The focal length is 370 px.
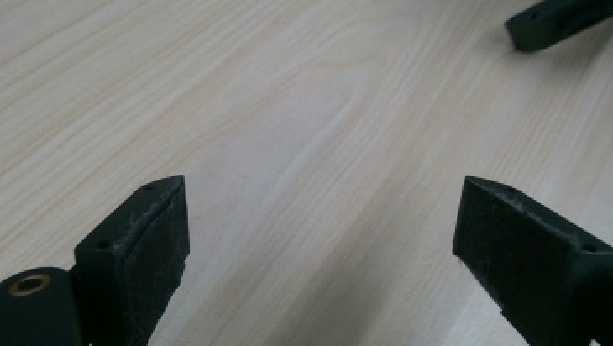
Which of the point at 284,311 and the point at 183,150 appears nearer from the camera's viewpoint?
the point at 284,311

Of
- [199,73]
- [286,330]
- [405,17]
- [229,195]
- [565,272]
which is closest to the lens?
[565,272]

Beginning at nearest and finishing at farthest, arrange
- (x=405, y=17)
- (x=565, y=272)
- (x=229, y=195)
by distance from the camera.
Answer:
1. (x=565, y=272)
2. (x=229, y=195)
3. (x=405, y=17)

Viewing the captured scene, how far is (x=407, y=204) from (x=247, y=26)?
0.396 ft

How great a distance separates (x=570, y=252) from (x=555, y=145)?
0.119 metres

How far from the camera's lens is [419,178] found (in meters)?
0.153

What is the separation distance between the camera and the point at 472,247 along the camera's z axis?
0.092m

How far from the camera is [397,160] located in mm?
156

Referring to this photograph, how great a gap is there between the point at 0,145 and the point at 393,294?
0.560ft

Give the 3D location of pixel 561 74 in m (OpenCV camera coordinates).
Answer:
(0.127, -0.049, 0.185)

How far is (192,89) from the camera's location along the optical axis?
0.547 ft

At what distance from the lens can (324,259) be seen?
0.135 m

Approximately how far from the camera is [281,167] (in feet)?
0.497

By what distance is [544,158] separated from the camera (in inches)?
6.35

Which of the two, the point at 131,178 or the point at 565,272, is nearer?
the point at 565,272

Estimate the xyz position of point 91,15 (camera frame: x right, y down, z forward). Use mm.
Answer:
(-113, -83, 186)

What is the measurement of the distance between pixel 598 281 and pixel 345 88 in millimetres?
126

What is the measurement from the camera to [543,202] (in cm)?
15.1

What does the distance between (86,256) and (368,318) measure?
0.313 ft

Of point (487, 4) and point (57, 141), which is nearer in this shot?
point (57, 141)

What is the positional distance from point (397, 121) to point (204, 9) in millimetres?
118

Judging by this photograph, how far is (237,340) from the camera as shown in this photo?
0.396ft

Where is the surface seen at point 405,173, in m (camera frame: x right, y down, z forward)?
(0.041, 0.000, 0.154)
